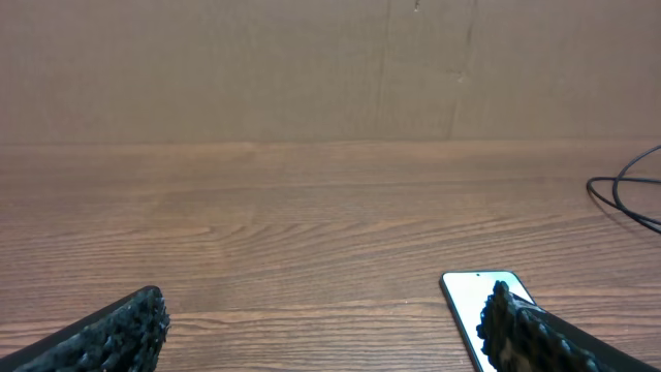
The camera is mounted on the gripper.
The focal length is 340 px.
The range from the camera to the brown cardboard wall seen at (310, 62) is 548 millimetres.
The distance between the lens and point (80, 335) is 65 millimetres.
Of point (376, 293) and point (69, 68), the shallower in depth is point (376, 293).
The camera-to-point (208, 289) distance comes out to 311 millimetres.
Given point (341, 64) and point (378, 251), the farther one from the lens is point (341, 64).
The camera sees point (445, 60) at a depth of 569 millimetres.
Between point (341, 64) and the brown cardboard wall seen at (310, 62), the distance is 51 millimetres.
